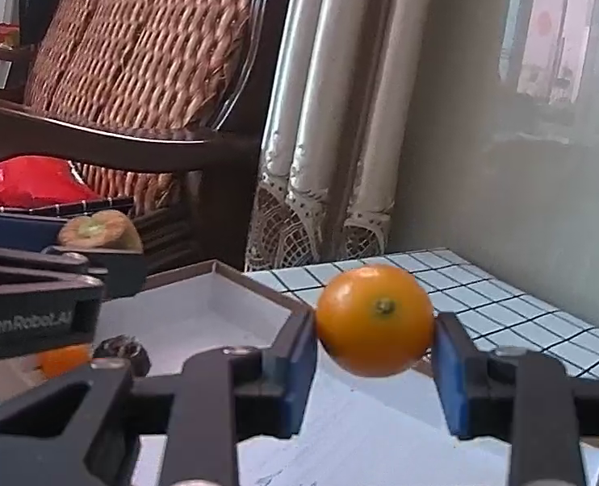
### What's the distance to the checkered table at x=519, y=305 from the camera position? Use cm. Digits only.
61.9

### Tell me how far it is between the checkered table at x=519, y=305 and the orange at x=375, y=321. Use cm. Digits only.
53.4

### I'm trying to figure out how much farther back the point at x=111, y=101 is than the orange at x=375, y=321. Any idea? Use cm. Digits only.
112.6

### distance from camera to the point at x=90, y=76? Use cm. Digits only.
144.3

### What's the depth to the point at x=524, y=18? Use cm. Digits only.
66.0

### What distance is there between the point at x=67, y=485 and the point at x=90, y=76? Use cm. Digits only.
154.1

